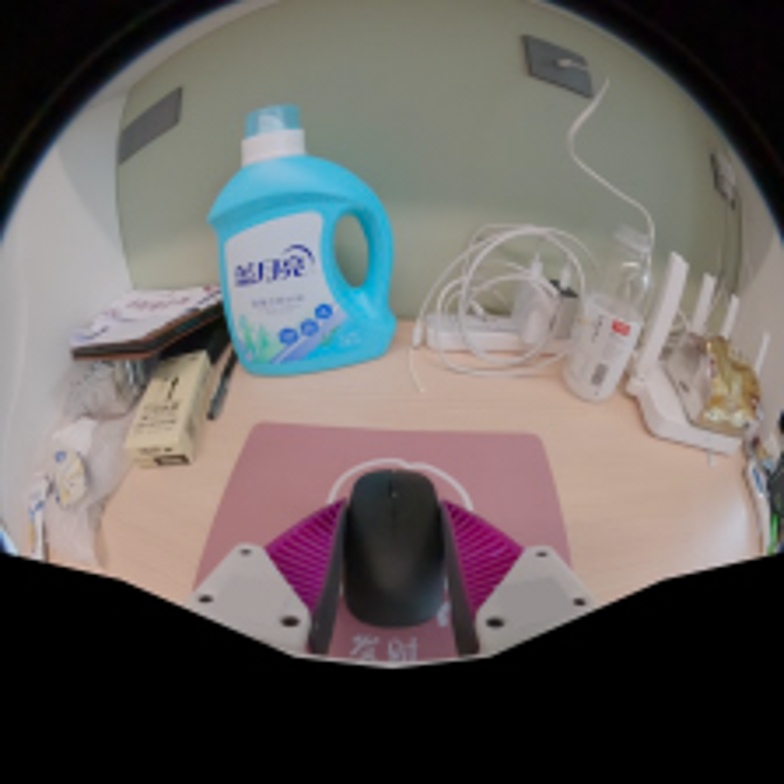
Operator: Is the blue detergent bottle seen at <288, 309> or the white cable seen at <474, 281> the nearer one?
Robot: The blue detergent bottle
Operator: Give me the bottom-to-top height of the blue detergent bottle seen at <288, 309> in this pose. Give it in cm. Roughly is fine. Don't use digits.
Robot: Twenty-three centimetres
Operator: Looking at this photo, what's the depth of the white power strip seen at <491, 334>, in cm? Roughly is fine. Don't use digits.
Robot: Thirty-three centimetres
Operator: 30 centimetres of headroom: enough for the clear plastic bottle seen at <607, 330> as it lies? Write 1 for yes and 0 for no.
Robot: 1
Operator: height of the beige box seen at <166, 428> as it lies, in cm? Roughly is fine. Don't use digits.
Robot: Three centimetres
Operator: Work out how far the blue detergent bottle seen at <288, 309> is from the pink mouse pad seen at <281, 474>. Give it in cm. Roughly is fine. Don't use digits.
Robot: Fifteen centimetres
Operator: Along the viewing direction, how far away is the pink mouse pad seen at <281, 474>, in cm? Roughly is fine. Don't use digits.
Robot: Twenty-three centimetres
